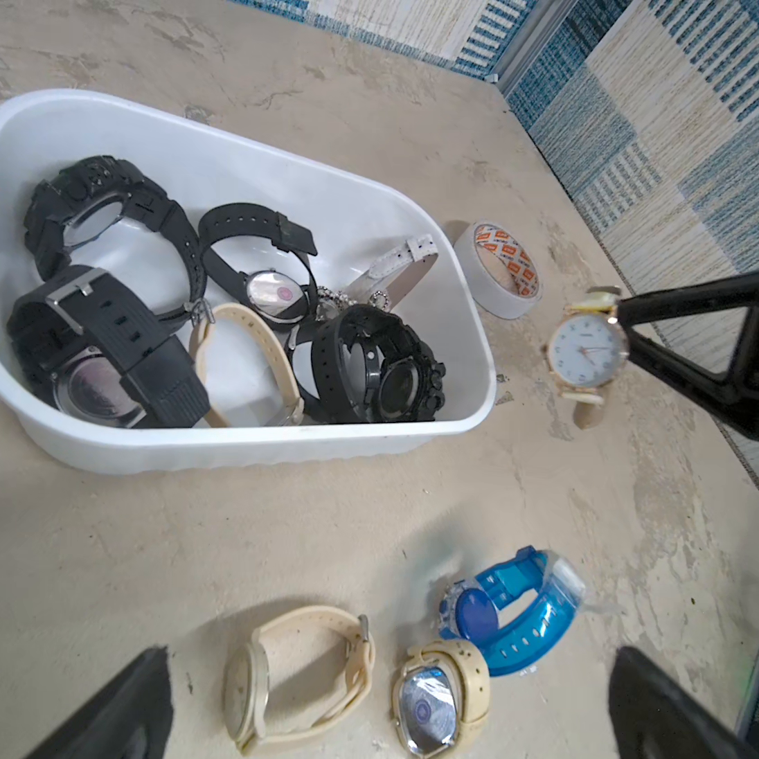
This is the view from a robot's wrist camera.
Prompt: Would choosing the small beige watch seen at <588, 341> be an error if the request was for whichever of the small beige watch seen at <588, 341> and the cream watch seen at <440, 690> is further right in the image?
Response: no

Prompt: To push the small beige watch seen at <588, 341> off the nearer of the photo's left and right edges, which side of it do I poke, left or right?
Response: left

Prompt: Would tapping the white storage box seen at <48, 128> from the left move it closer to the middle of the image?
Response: yes

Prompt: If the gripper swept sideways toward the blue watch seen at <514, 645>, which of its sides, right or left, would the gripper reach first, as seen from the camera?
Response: left

